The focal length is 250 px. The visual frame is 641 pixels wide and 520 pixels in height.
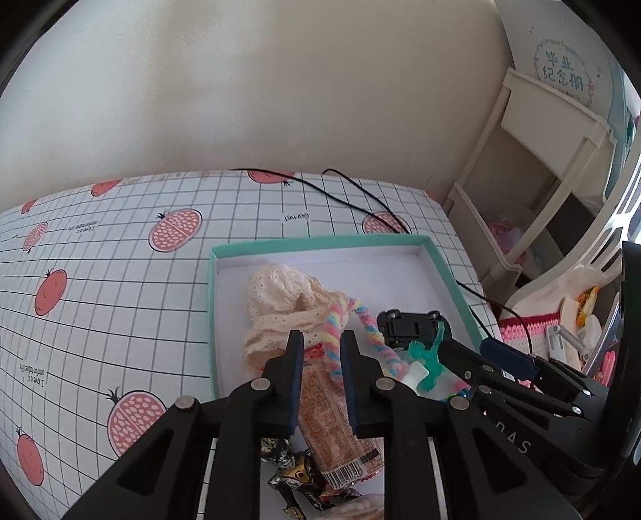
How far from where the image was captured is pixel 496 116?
0.909 ft

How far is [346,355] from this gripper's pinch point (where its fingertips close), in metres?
0.034

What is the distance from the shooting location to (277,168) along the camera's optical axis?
40.1 cm

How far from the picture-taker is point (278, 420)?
62 millimetres

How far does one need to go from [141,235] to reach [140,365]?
0.513ft

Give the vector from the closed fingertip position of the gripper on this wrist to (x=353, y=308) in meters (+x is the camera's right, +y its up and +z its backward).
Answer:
(0.024, 0.011, -0.043)

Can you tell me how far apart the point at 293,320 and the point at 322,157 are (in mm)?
332

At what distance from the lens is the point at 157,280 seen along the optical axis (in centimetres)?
20.6

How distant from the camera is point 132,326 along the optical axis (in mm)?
175

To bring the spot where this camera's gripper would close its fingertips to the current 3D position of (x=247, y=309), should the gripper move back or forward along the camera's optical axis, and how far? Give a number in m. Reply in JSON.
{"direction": "forward", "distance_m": 0.056}

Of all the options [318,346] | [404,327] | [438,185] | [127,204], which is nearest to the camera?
[318,346]

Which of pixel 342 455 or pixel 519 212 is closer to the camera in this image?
pixel 342 455

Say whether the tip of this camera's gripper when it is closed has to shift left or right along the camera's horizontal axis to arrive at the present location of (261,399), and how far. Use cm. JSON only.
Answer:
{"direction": "left", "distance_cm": 1.8}

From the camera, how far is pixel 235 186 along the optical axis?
0.305 meters

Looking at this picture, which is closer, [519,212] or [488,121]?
[488,121]

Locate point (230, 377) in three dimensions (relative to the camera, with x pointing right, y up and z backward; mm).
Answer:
(-68, -78, -168)

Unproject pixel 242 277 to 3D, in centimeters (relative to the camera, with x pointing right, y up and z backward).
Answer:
(-7.1, -0.2, -22.1)

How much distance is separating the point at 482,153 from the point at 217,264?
0.482 m

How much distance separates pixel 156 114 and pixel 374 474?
516mm

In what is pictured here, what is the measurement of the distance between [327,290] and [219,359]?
0.114m

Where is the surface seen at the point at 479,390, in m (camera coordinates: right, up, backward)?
(0.072, -0.052, -0.084)

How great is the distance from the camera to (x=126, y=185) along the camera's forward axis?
279mm

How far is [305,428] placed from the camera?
0.120 metres

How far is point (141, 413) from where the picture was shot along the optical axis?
0.134 meters

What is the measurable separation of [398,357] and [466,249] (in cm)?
34.6

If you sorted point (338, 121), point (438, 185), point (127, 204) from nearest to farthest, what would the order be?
point (127, 204)
point (338, 121)
point (438, 185)

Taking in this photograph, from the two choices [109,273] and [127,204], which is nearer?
[109,273]
